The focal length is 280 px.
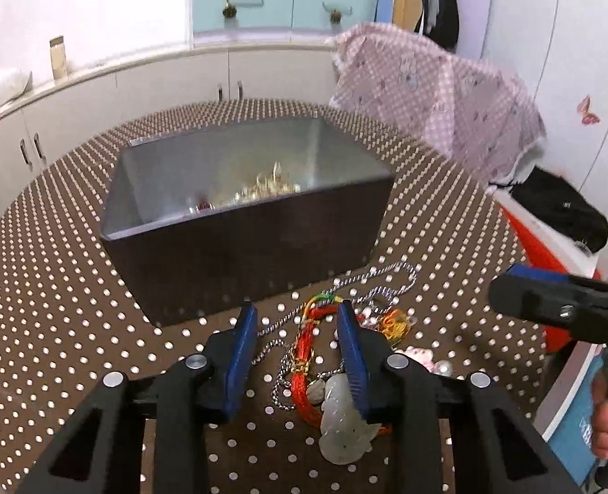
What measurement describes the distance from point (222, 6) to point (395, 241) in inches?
38.65

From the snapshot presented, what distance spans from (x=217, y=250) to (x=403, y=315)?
4.29 inches

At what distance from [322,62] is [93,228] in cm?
98.0

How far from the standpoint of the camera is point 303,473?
0.093 metres

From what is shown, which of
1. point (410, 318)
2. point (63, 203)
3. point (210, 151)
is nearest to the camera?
point (410, 318)

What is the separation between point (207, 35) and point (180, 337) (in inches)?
39.37

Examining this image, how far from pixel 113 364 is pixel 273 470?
0.096 meters

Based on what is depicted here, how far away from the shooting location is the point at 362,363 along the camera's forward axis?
0.080 m

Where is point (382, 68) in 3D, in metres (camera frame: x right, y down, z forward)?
(0.271, -0.602, 0.793)

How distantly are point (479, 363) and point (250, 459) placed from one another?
0.133 meters

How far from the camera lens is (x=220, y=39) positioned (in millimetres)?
753

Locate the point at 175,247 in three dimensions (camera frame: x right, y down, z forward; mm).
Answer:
(-51, 0, 105)

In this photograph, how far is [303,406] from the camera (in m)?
0.111

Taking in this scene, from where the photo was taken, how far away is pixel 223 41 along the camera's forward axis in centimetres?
75.0

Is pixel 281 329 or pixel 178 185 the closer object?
pixel 281 329

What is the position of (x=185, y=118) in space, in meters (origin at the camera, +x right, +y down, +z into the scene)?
(-0.170, -0.185, 0.351)

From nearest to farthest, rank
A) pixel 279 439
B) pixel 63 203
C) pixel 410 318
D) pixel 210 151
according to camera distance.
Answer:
pixel 279 439 → pixel 410 318 → pixel 210 151 → pixel 63 203

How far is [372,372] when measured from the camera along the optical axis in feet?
0.251

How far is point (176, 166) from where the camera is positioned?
0.560 ft

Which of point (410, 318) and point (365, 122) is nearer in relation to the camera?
point (410, 318)

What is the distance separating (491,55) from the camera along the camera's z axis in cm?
89.7

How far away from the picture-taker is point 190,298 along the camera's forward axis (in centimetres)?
13.0

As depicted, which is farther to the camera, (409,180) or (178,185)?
(409,180)
